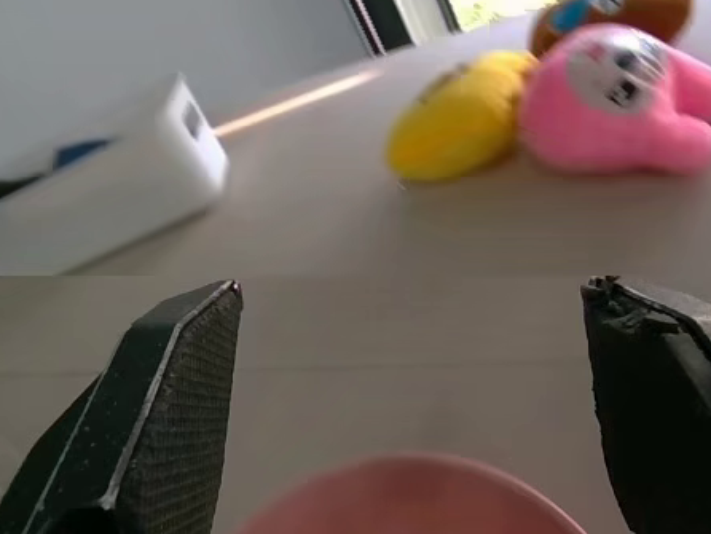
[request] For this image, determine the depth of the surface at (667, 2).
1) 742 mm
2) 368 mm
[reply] 2)
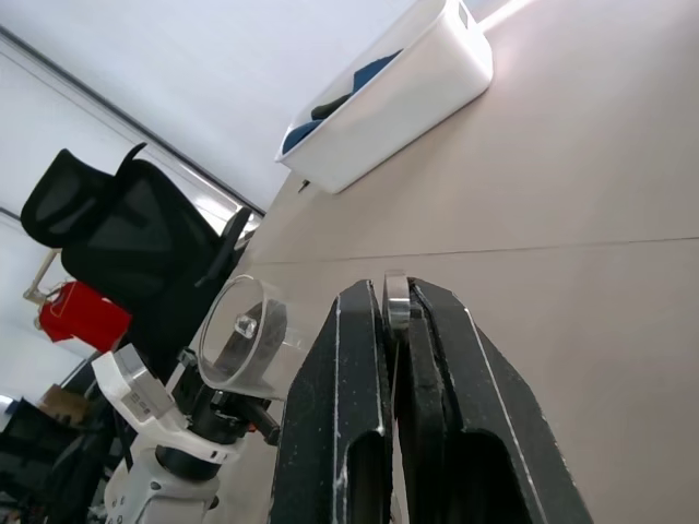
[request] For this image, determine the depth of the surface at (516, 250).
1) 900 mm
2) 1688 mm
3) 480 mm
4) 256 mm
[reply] 4)
